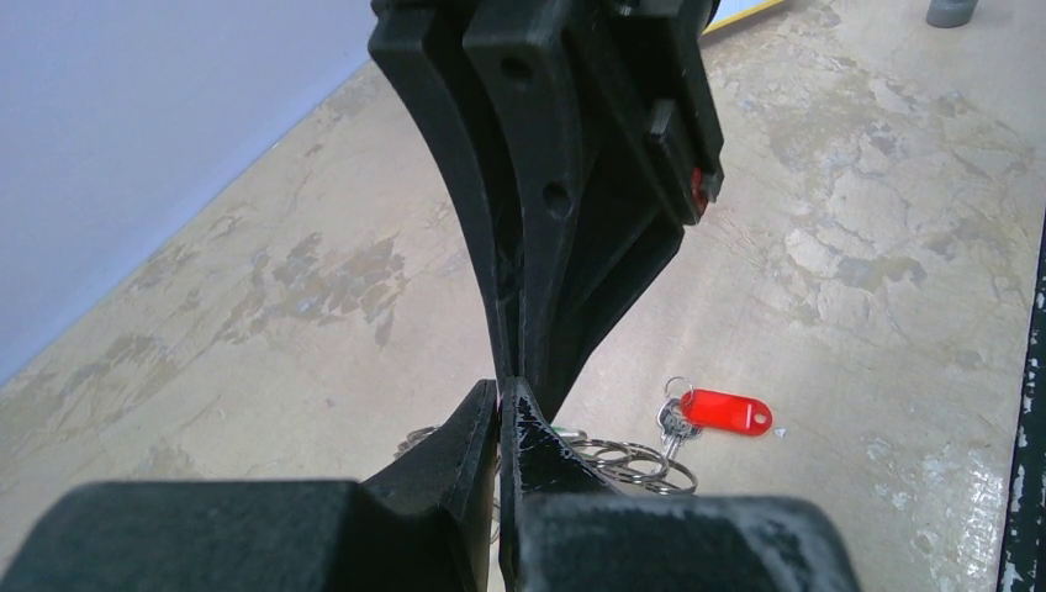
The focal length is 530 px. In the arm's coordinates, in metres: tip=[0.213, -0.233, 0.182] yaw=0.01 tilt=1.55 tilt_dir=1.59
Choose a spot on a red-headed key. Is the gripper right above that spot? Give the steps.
Red-headed key: at (713, 410)
Spot straight below the gripper: (601, 555)
Offset right in the image ≈ 0.070 m
Offset up in the image ≈ 0.070 m
Image right, in the arm's axes = (cos(yaw), sin(yaw)) = (cos(0.01), sin(0.01)) = (1.000, 0.010)
Image up, in the arm's axes = (-sin(yaw), cos(yaw)) = (-0.010, 1.000)
Move = offset right × image right + offset up × image up = 0.070 × (1.000, 0.010) + 0.070 × (-0.010, 1.000) = (0.069, 0.071) m
Target = tip + move = (0.213, -0.233) + (0.069, 0.071) = (0.282, -0.162) m
Length of the move = √(0.069² + 0.071²) = 0.099 m
Lined up (within 0.02 m)? 0.099 ≥ 0.02, so no
